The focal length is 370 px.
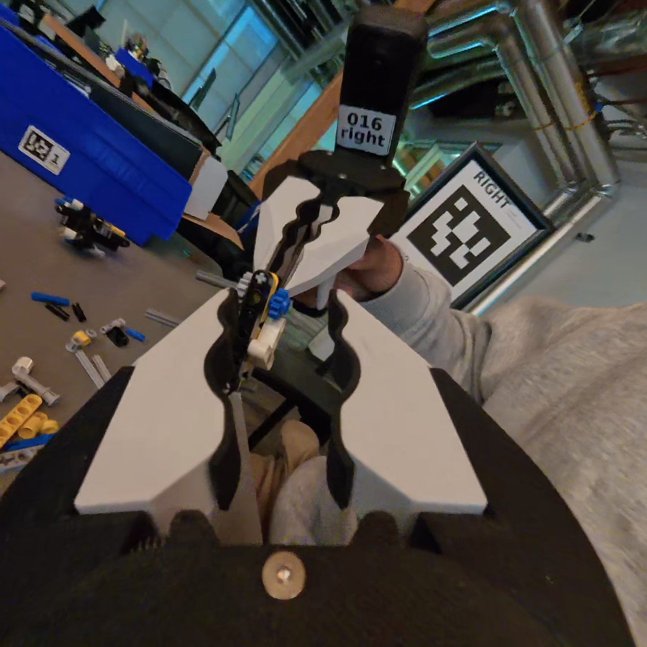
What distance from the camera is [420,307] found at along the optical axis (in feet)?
1.11

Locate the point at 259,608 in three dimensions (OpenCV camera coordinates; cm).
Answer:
(-0.8, 3.6, 4.6)

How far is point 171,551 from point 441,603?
0.04 meters

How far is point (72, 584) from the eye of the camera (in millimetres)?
49

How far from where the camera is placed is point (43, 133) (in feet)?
1.16

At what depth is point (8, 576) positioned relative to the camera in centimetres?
4.9

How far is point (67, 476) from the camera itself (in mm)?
62

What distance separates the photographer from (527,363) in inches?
13.13

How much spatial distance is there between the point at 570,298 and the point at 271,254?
3044mm

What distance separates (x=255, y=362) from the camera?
0.516 ft

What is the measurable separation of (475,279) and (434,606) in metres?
0.84

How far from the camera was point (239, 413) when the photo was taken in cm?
32.4

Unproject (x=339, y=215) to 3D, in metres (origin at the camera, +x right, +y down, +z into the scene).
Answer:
(0.007, -0.061, 0.208)

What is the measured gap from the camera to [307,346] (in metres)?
3.24

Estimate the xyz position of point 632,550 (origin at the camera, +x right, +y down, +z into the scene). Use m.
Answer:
(0.157, 0.117, 0.204)
